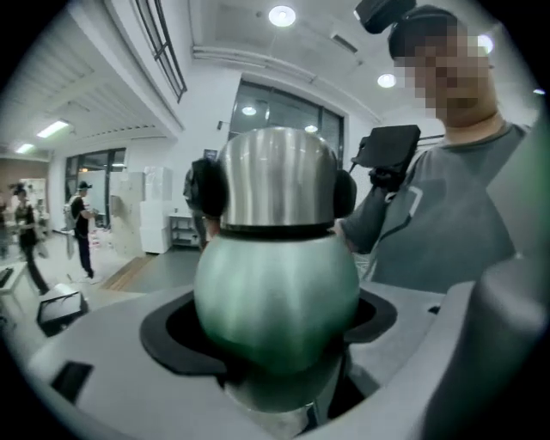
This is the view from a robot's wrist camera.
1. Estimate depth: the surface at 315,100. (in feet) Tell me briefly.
The depth is 10.5 ft.
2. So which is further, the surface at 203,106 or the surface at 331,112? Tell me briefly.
That's the surface at 331,112.
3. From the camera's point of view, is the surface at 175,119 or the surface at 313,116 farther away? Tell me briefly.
The surface at 313,116 is more distant.
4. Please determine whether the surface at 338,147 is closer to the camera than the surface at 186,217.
No
